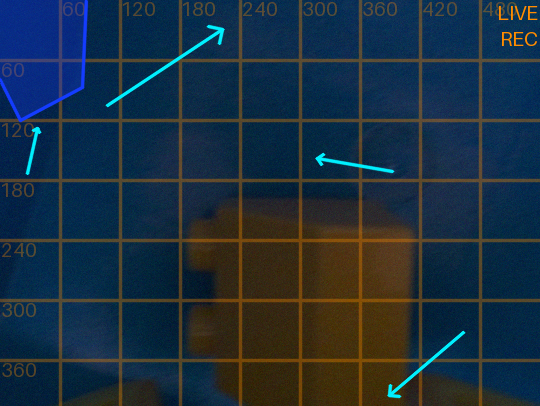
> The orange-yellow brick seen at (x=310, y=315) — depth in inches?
3.1
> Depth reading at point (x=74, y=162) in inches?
4.1
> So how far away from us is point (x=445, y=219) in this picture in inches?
4.1
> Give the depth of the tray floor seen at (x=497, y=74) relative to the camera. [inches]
3.9
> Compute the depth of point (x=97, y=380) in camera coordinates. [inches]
4.4
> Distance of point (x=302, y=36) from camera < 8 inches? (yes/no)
Yes.
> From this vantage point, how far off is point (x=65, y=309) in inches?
4.3
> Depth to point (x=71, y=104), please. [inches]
4.1
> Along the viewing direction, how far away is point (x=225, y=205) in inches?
3.7
